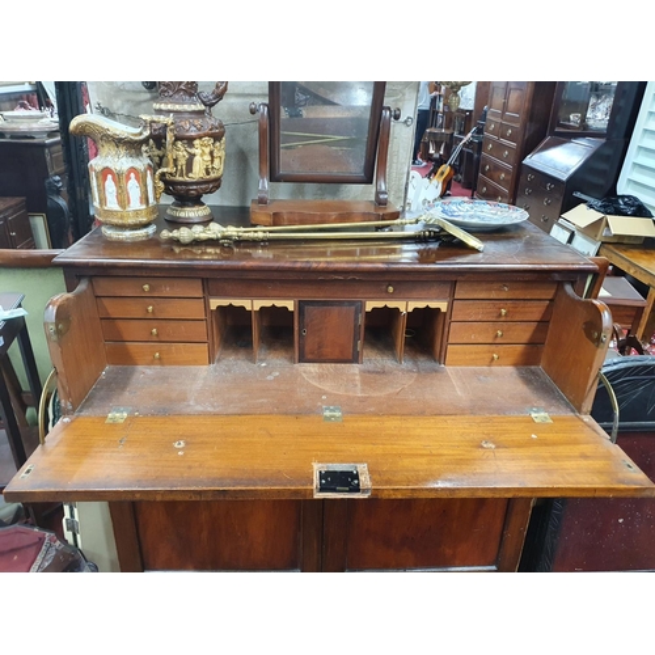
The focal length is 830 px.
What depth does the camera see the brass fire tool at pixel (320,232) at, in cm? 186.6 centimetres.
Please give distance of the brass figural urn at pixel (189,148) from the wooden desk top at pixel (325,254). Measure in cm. Straight line: 37.2 centimetres.
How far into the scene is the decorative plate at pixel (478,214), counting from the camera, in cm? Its depth is about 194.8 centimetres.
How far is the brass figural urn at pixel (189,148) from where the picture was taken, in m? I'd estimate 1.790 metres.
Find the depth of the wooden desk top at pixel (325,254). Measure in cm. It's about 177.8 centimetres away.
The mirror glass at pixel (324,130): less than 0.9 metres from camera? no
